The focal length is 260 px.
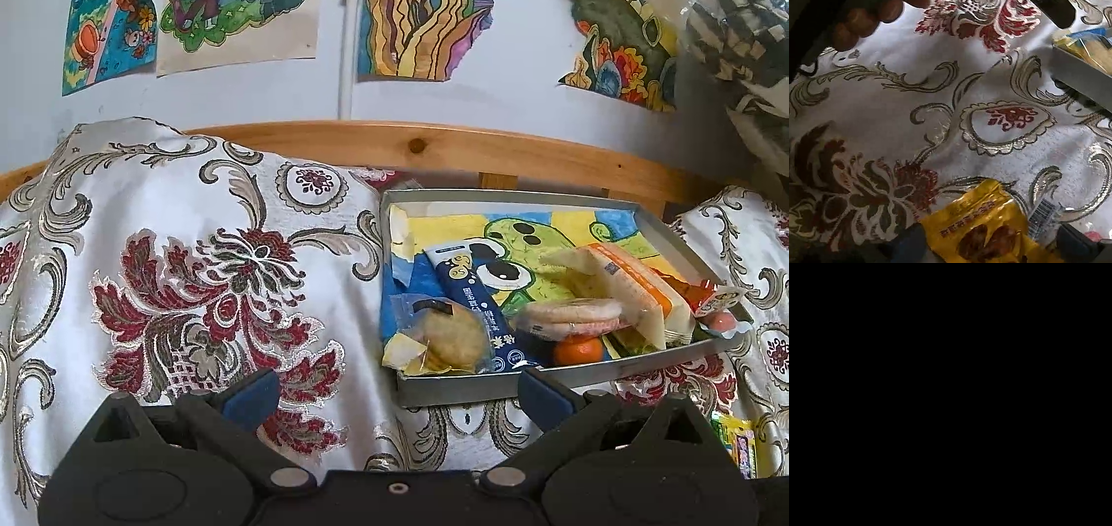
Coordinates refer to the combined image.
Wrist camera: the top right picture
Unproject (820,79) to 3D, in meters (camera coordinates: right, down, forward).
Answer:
(-0.142, -0.059, 0.252)

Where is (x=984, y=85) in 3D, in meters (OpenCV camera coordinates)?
(0.029, -0.041, 0.227)

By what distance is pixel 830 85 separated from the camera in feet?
0.809

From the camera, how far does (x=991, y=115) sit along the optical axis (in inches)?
7.46

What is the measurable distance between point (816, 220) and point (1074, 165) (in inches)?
6.89

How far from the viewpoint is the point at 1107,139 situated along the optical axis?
6.51 inches

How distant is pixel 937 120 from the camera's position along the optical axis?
22.3 centimetres

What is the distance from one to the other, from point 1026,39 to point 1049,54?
0.094ft

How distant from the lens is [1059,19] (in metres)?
0.147

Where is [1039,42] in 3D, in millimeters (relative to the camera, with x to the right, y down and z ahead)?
(87, -93, 242)

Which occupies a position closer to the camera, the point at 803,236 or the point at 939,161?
the point at 803,236

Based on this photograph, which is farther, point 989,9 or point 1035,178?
point 989,9

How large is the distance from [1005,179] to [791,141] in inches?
6.79

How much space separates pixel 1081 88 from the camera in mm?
226

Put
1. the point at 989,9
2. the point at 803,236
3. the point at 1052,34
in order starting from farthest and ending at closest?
the point at 989,9 → the point at 1052,34 → the point at 803,236

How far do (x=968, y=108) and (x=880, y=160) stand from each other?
79 millimetres

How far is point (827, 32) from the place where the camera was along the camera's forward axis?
0.132 metres

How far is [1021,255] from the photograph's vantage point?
0.115m

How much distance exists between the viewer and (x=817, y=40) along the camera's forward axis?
5.15 inches

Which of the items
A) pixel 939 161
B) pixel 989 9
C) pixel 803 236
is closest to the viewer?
pixel 803 236

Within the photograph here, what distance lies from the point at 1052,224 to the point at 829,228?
140 mm

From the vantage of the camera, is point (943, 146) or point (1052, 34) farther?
point (1052, 34)

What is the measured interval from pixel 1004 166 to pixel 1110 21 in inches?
10.30
